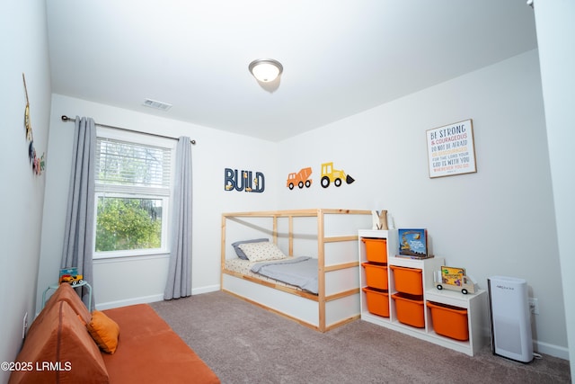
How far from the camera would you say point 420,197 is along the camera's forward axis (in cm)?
287

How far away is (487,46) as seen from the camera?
7.25ft

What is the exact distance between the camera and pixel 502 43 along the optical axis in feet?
7.14

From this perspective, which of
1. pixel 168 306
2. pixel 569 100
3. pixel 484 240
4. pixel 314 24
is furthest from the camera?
pixel 168 306

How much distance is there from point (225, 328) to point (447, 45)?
3.08m

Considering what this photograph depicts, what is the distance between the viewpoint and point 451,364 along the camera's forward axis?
194cm

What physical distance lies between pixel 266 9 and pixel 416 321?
107 inches

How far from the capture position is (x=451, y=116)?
106 inches

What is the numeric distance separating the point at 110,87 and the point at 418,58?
2989 mm

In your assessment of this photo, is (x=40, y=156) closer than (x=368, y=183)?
Yes

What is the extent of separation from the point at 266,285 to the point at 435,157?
7.35ft

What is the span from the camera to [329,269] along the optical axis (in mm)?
2613

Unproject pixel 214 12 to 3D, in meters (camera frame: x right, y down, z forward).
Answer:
(-0.49, -1.20, 1.84)

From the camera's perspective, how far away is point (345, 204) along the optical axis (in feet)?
12.0

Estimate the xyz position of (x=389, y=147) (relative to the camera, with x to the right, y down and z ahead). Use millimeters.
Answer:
(1173, -517, 3180)

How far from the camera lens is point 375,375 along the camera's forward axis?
71.8 inches

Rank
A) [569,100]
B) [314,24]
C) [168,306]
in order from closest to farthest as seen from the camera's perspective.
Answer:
[569,100]
[314,24]
[168,306]

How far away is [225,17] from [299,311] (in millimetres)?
2563

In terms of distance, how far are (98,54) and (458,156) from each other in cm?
331

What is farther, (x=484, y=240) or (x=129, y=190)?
(x=129, y=190)

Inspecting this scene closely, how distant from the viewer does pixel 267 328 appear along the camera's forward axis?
2.55 metres

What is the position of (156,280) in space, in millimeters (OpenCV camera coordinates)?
(-1652, 1112, 3492)

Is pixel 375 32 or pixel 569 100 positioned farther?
pixel 375 32
